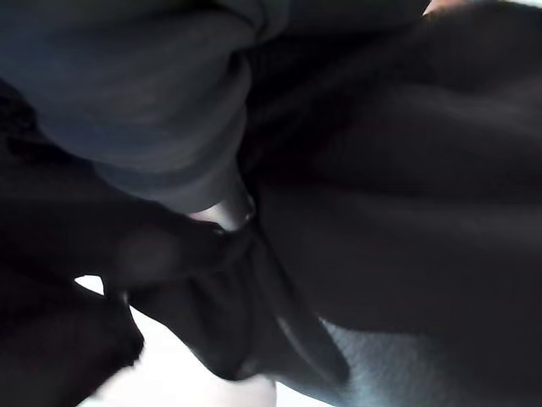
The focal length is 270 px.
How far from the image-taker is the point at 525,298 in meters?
0.082

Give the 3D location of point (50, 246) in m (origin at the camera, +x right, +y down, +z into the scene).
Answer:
(-0.084, 0.012, 0.105)

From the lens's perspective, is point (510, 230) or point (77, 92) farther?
point (510, 230)

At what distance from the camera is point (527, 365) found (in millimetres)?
82

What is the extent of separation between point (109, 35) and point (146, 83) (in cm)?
1.4

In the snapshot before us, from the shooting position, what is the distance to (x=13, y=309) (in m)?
0.097

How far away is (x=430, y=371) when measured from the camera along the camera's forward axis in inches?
3.69

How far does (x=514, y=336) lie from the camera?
3.22 inches

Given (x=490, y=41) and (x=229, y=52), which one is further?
(x=490, y=41)

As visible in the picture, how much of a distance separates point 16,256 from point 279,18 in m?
0.120

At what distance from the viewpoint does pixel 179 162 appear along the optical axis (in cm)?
6.8

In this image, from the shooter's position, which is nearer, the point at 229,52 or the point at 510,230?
the point at 229,52

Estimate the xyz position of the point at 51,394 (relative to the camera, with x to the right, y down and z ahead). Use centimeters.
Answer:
(-8.2, 7.0, 10.2)

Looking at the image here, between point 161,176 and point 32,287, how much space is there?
74 millimetres

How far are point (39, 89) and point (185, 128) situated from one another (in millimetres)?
28

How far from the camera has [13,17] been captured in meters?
0.065

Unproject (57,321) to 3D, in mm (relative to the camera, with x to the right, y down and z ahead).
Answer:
(-80, 42, 104)

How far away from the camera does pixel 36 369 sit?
0.099 meters

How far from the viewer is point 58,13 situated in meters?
0.064

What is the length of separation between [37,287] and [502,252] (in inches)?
6.43
